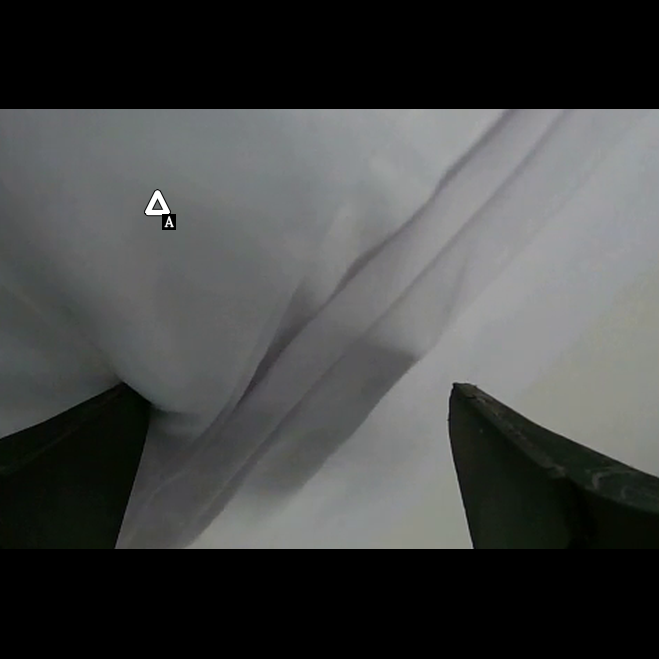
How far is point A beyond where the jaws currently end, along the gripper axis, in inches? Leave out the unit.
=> 0.7
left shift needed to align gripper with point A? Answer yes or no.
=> Yes.
